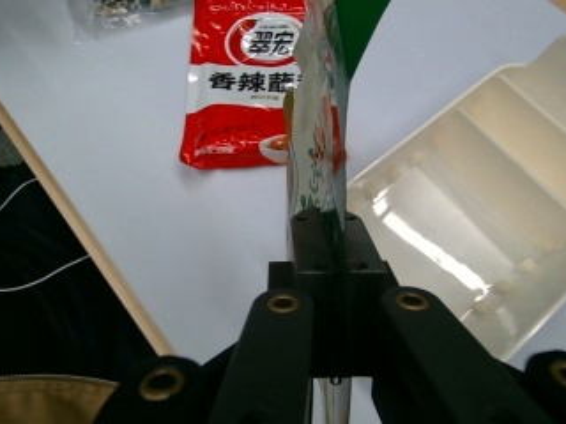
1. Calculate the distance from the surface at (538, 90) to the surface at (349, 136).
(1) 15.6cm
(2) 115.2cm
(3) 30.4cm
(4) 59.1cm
1
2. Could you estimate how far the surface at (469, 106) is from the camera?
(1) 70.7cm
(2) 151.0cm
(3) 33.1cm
3
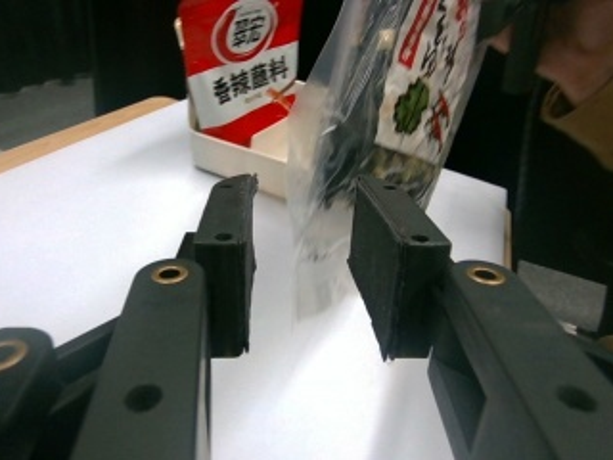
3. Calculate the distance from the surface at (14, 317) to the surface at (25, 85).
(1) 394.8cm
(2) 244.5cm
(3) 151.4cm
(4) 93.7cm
2
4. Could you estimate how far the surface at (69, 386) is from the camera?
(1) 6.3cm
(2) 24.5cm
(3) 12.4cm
1
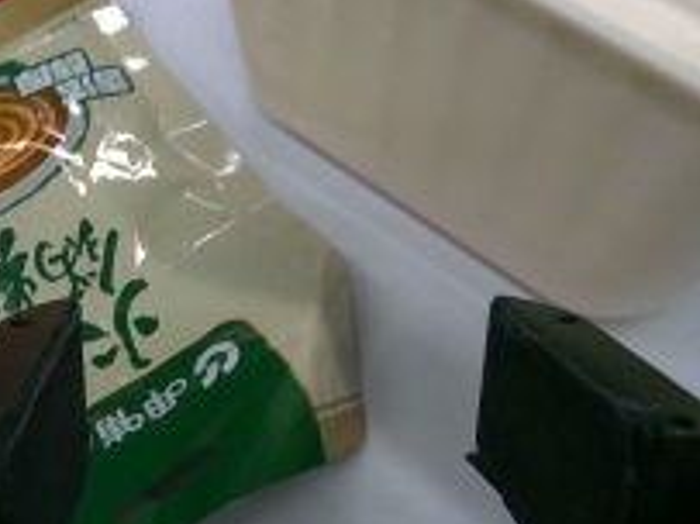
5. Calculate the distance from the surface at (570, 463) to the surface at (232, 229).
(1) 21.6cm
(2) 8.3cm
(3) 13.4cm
3
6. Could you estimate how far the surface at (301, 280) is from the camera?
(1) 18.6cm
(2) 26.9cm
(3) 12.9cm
1
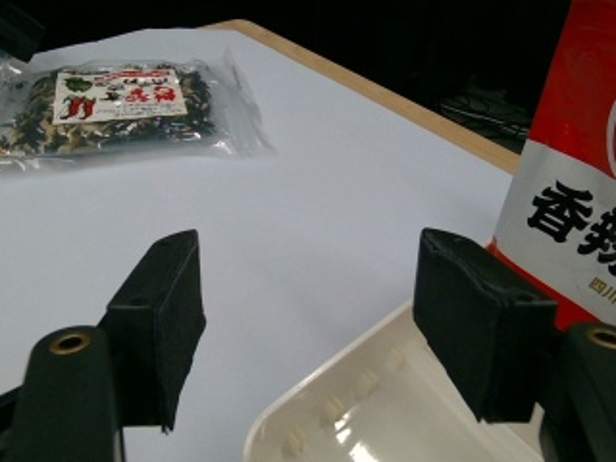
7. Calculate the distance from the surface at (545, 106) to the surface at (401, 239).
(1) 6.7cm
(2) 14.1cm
2
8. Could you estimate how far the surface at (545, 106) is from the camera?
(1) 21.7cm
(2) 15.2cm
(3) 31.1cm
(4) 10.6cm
1
